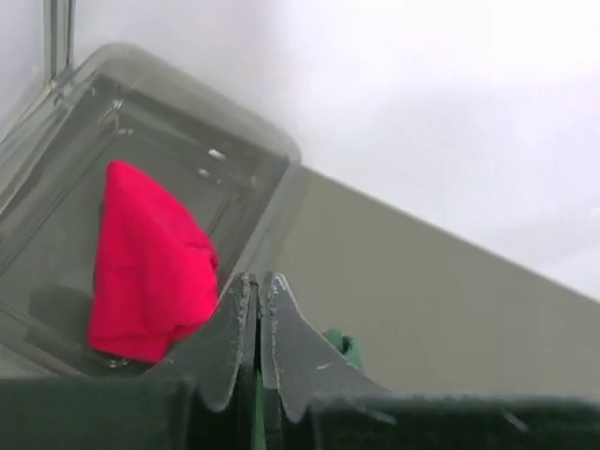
At which pixel can you see the red t-shirt, and how far away, in centimetres? Answer: (147, 263), 57 cm
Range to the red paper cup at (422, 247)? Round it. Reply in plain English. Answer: I can't find the red paper cup in this picture.
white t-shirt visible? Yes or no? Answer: No
What is the true 3D distance from pixel (102, 296) to pixel (362, 84)? Round it. Reply in plain English. Answer: It's about 41 cm.
